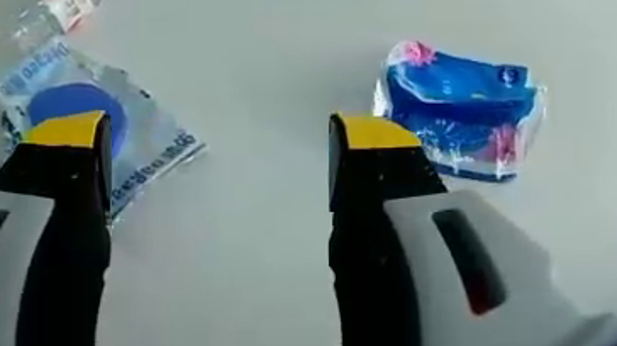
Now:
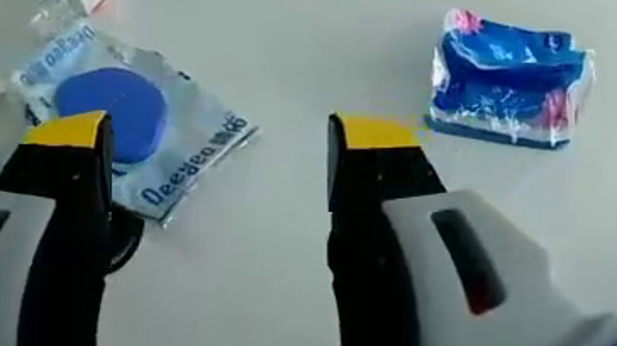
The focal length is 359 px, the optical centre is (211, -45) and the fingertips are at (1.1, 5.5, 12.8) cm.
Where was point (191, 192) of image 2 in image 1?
[137, 198]
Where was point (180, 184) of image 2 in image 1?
[129, 190]
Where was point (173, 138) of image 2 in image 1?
[129, 150]
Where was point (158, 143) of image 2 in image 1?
[116, 154]
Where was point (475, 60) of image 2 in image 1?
[419, 93]
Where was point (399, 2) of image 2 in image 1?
[354, 32]
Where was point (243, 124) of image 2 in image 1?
[192, 141]
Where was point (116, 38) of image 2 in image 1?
[87, 55]
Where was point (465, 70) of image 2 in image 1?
[409, 102]
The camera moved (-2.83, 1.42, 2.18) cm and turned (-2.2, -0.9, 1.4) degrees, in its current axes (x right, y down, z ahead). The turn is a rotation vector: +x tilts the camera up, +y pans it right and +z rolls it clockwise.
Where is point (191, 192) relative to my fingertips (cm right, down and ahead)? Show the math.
In image 1: (137, 198)
Lens distortion: too large to triangulate
Depth by eye ≈ 20.6 cm
Right of the camera ≈ -1.4 cm
Down from the camera ≈ 16.1 cm
From the fingertips = (right, down, depth) - fingertips = (-1.4, 16.1, 20.6) - (1.1, 5.5, 12.8) = (-2.5, 10.6, 7.8) cm
Between the fingers? no
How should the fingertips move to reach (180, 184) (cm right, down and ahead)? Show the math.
In image 1: (129, 190)
Lens distortion: too large to triangulate
Depth by eye ≈ 17.9 cm
Right of the camera ≈ -1.8 cm
Down from the camera ≈ 13.4 cm
From the fingertips = (right, down, depth) - fingertips = (-1.8, 13.4, 17.9) - (1.1, 5.5, 12.8) = (-2.9, 7.9, 5.1) cm
Between the fingers? no
